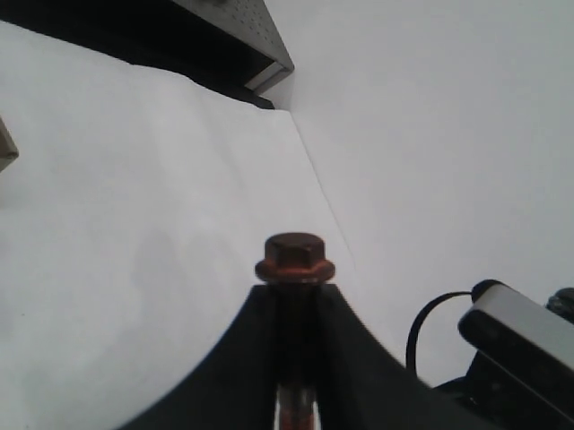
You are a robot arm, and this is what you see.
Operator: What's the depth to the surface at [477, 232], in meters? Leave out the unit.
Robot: 0.657
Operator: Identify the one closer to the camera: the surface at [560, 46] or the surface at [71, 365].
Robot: surface at [71, 365]
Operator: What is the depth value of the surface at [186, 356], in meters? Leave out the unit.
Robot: 0.347
